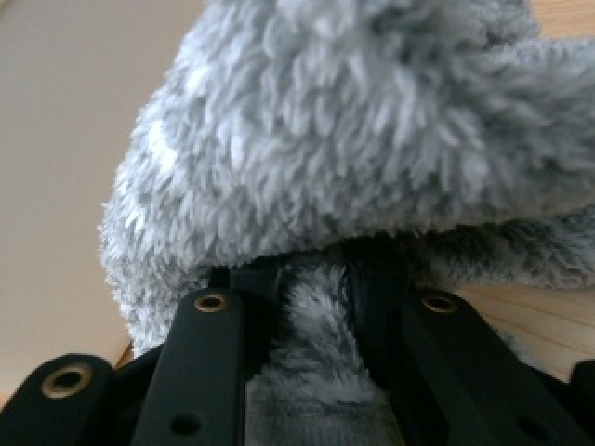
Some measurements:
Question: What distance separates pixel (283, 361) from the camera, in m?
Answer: 0.078

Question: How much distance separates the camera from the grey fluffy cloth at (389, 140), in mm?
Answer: 58

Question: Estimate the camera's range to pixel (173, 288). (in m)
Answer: 0.083

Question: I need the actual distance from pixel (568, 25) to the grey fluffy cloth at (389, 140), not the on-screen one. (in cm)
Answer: 22.2

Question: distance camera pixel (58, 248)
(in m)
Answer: 0.195

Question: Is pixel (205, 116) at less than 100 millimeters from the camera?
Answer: yes

